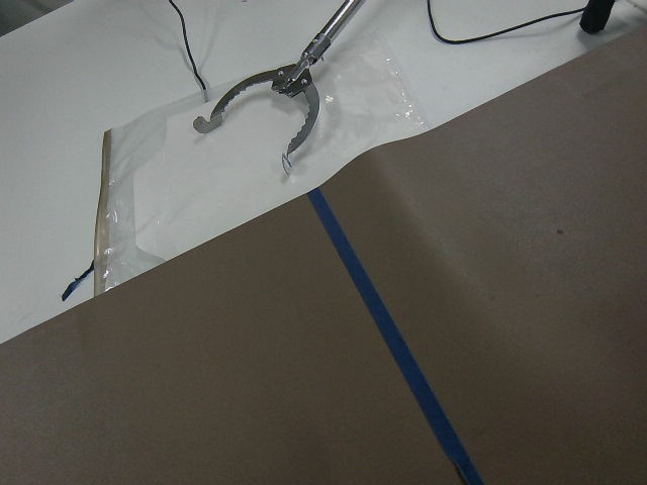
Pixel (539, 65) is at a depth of 49.5 cm.
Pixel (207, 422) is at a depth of 28.1 cm.
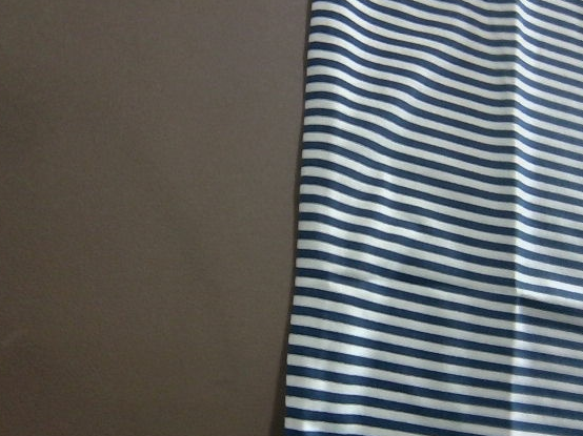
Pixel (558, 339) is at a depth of 18.4 cm.
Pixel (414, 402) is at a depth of 16.6 cm.
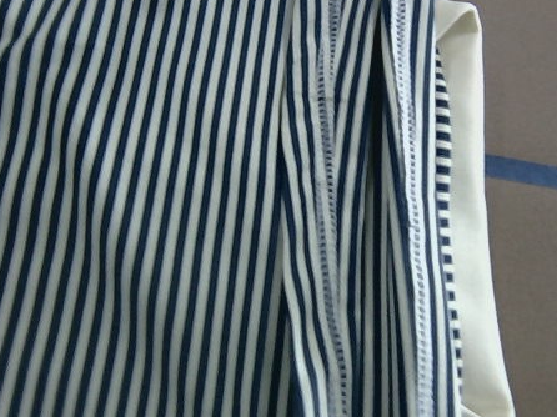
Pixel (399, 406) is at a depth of 18.5 cm.
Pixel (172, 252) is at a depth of 19.5 cm.
